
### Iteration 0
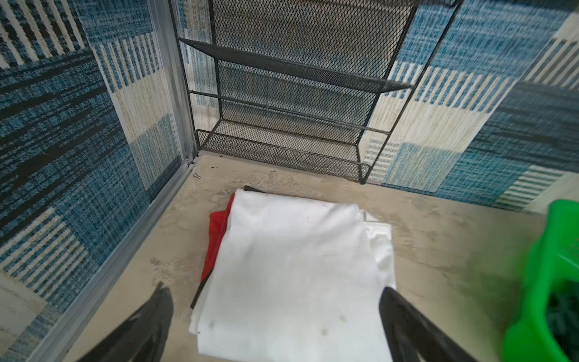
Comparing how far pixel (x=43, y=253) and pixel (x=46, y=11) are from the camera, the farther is pixel (x=43, y=253).

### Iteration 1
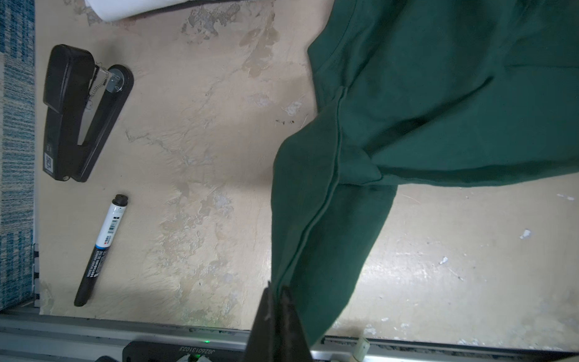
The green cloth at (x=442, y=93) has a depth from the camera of 0.207 m.
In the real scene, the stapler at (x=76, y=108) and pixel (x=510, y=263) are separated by 0.488 m, point to point.
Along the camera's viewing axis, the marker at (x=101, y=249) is 0.249 m out.

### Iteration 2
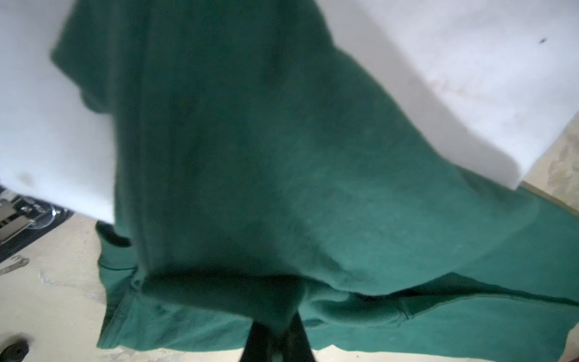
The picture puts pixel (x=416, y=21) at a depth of 0.072 m.
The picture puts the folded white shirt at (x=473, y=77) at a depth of 0.083 m.
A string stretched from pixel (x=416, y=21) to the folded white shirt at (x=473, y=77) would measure 0.032 m.
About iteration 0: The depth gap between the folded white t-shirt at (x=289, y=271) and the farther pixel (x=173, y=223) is 0.102 m.

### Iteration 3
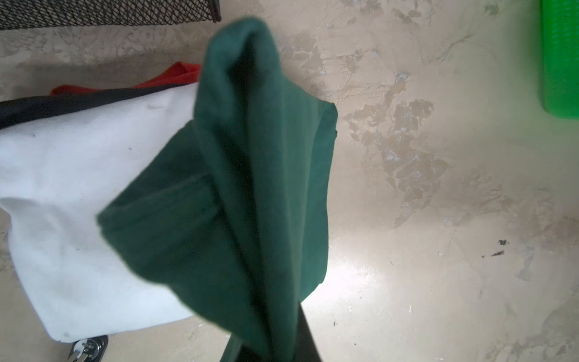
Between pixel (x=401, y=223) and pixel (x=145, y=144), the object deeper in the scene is pixel (x=401, y=223).
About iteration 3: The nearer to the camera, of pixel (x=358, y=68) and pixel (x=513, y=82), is pixel (x=358, y=68).
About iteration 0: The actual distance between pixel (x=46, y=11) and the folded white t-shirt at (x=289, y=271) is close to 0.393 m.
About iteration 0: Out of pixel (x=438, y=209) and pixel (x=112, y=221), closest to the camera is pixel (x=112, y=221).
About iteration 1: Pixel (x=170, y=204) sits 0.256 m from the camera.
